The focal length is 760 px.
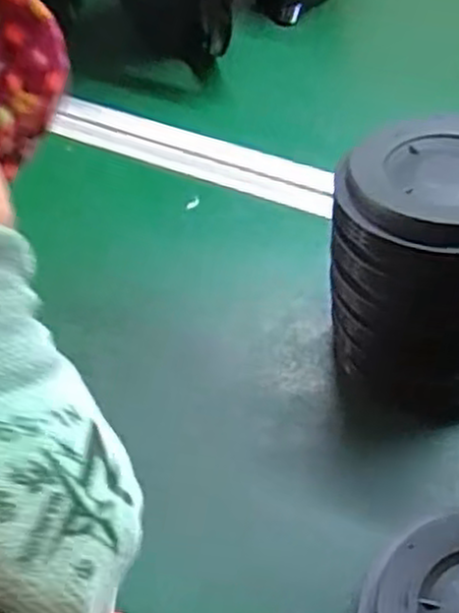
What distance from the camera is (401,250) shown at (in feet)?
1.26

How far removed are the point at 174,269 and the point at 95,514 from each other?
366 millimetres

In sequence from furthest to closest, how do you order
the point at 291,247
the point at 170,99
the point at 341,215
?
the point at 170,99
the point at 291,247
the point at 341,215

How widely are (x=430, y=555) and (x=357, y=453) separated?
8.5 cm

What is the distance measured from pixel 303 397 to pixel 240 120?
0.26 m

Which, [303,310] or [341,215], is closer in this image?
[341,215]

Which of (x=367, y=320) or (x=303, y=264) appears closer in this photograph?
(x=367, y=320)

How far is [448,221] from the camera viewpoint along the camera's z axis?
0.38 meters

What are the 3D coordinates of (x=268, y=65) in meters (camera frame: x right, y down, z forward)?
(0.035, -0.210, 0.685)

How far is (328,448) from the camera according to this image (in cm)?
44.8

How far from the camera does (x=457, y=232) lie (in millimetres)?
374

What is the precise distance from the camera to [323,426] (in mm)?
458

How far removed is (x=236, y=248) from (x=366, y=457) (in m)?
0.19

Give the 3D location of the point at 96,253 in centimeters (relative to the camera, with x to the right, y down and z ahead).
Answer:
(-9.3, -3.7, 54.9)

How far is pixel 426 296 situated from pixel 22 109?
24.2 centimetres

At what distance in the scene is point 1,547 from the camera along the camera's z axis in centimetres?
16.5

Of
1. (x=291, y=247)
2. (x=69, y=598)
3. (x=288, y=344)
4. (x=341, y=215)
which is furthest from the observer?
(x=291, y=247)

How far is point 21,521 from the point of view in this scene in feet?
0.56

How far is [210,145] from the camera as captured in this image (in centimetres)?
61.8

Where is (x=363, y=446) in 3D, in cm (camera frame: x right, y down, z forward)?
(8.1, 8.4, 44.7)

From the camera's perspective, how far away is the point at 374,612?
35.7cm

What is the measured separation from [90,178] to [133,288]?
0.12 m
